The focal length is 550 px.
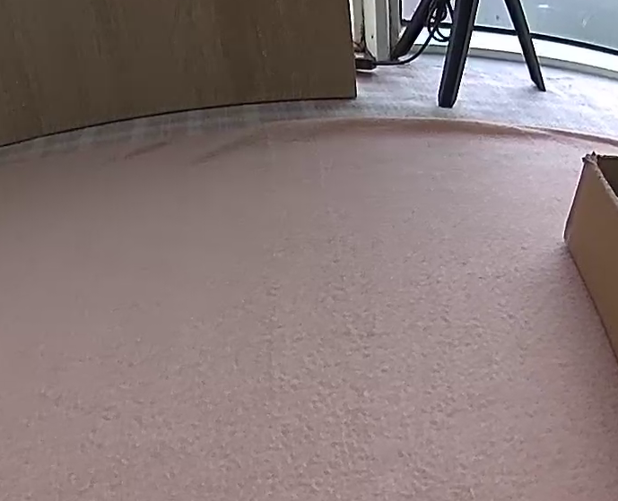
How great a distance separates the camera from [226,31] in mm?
446

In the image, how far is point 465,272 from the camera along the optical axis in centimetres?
30.9

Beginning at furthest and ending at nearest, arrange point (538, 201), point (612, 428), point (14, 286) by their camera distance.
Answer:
1. point (538, 201)
2. point (14, 286)
3. point (612, 428)

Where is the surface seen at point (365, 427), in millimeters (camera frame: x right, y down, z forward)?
(26, 75, 232)

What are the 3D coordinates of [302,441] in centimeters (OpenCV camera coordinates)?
(-0.2, 8.1, 22.6)

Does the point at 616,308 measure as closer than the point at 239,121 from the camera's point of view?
Yes

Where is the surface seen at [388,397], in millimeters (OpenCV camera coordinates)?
(37, 64, 244)

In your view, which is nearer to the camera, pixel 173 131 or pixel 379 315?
pixel 379 315

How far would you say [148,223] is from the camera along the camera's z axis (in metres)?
0.347

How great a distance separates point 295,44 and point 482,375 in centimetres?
32.2

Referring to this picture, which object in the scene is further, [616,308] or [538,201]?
[538,201]

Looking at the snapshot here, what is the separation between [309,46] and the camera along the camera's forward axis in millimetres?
459

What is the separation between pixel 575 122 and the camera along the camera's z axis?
0.484 meters

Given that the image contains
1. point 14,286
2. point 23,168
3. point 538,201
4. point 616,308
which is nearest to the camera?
point 616,308

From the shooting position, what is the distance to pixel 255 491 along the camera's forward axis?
0.207m

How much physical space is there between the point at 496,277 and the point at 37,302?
26.6cm

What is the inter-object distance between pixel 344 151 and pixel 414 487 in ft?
0.849

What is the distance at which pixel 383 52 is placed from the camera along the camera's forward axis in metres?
0.561

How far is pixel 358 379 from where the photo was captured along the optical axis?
252mm

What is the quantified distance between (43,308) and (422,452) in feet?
0.722

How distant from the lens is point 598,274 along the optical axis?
0.942 ft

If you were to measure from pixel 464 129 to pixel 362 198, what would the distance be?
13.9 centimetres

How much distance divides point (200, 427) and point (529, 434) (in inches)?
5.96
